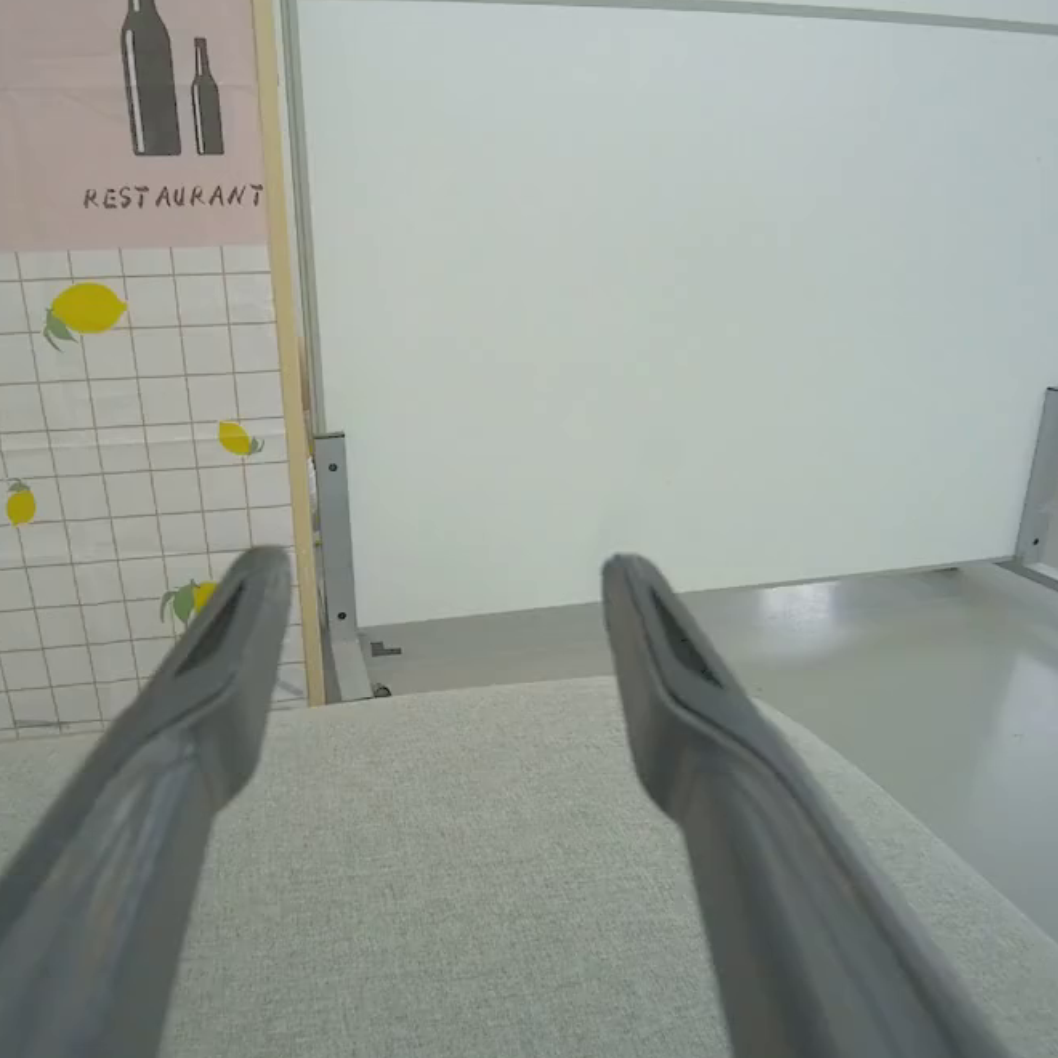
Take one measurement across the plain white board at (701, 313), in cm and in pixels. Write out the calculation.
Actual size ~ 76.5 cm
Opposite edges: (695, 587), (708, 14)
Size in the image = sqrt((708 - 695)**2 + (587 - 14)**2) = 573 px
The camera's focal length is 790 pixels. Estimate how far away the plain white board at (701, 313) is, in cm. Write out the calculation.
Distance from the camera = focal length * actual size / size in the image = 790 * 76.5 / 573 = 105.5 cm
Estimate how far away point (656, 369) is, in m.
1.080
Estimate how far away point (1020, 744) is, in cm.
94.1
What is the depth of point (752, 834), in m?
0.068
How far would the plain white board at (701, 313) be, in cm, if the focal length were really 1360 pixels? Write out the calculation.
Distance from the camera = focal length * actual size / size in the image = 1360 * 76.5 / 573 = 181.6 cm
